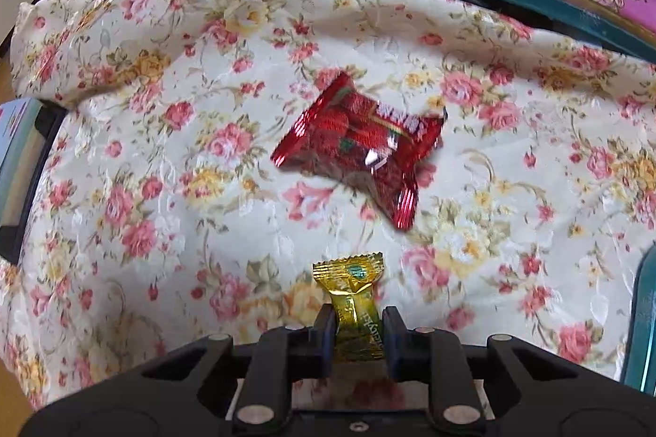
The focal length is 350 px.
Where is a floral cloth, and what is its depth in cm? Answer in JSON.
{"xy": [164, 132], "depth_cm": 21.5}
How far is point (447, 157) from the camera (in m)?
0.197
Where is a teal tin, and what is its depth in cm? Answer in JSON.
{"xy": [647, 296], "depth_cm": 15.0}
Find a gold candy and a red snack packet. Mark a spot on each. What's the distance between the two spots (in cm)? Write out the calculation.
Gold candy: pixel (355, 311), depth ≈ 13.6 cm
Red snack packet: pixel (362, 146), depth ≈ 16.4 cm
Offset in the image plane ≈ 7.2 cm
Depth offset = 16.4 - 13.6 = 2.8 cm
Distance = √(offset in the image plane² + depth offset²) = √(7.2² + 2.8²) = 7.7 cm
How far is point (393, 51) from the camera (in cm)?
21.6
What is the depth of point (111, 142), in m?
0.214
